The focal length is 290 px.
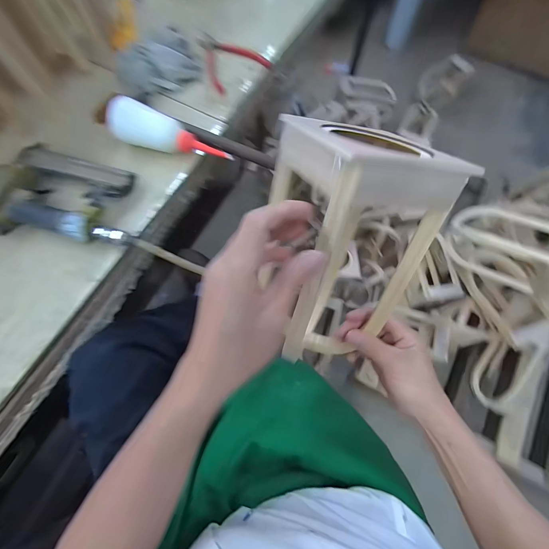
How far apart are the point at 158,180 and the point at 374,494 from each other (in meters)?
0.558

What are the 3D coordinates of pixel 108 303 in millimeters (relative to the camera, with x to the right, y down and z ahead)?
(-257, 45, 446)

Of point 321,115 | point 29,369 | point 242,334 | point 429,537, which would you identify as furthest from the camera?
point 321,115

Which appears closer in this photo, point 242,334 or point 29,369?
point 242,334

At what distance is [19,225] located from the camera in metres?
0.435

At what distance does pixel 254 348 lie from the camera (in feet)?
0.605

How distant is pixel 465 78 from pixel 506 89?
194mm

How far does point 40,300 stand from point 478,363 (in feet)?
3.668

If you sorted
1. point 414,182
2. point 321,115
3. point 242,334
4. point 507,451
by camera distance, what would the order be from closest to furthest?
point 242,334, point 414,182, point 507,451, point 321,115

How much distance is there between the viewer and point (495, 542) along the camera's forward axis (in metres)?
0.254

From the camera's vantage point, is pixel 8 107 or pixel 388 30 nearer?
pixel 8 107

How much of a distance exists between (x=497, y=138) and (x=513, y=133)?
66 millimetres

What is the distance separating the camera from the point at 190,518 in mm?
306

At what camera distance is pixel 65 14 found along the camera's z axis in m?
0.446

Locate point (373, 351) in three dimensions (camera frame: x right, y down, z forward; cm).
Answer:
(10.8, 8.4, 31.4)

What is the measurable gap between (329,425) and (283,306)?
1.180ft

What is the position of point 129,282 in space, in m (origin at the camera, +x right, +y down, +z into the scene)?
(-0.235, 0.013, 0.465)

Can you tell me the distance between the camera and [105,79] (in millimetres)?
543

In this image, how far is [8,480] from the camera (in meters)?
0.764

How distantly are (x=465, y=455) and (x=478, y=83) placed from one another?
178.9 cm

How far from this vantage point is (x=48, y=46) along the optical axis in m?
0.462

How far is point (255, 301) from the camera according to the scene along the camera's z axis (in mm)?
185
